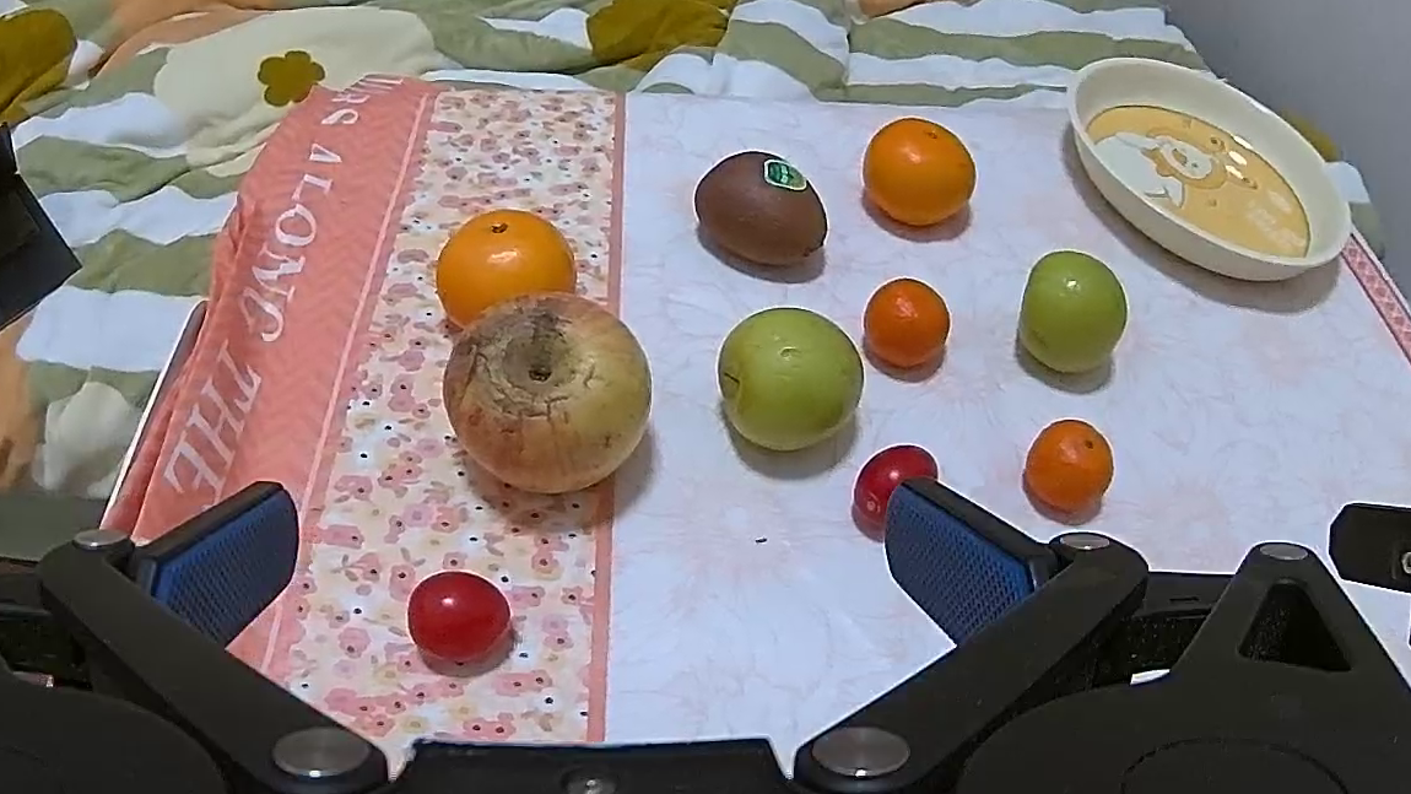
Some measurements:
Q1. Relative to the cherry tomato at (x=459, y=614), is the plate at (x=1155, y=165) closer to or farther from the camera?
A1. Farther

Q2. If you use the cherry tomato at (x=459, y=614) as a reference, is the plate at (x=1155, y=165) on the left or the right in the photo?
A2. Right

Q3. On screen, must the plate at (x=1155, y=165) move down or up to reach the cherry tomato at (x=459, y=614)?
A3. Down

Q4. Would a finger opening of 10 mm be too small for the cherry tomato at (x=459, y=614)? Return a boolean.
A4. True

